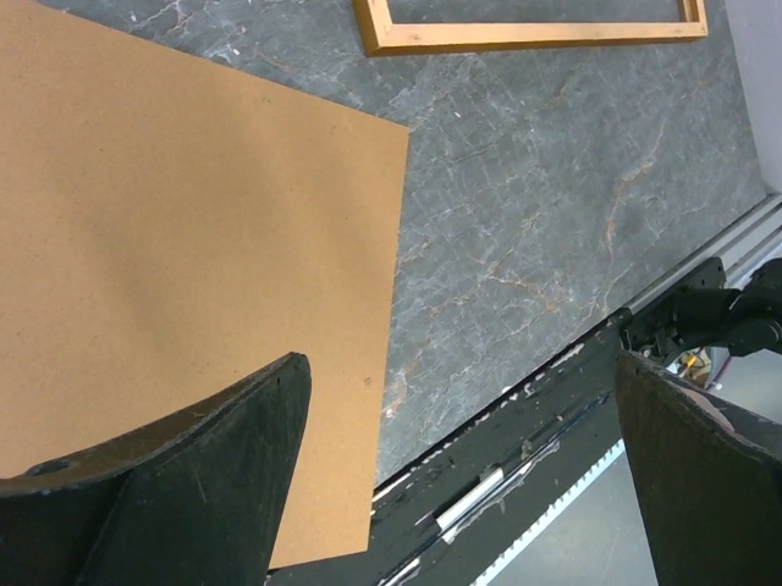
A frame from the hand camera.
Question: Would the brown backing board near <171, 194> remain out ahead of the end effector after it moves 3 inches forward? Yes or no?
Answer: yes

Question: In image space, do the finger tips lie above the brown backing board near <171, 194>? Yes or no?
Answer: No.

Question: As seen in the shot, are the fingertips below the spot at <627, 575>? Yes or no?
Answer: No.

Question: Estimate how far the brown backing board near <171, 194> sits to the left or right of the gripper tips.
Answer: Close to 6.5 inches left.

